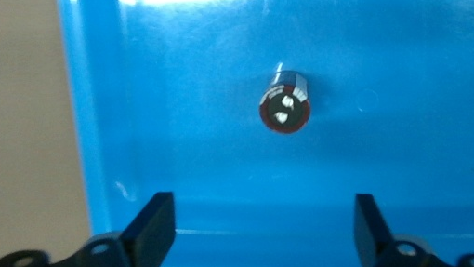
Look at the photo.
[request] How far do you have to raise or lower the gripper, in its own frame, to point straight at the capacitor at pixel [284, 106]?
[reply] Up 4.4cm
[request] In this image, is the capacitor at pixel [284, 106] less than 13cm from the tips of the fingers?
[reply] Yes
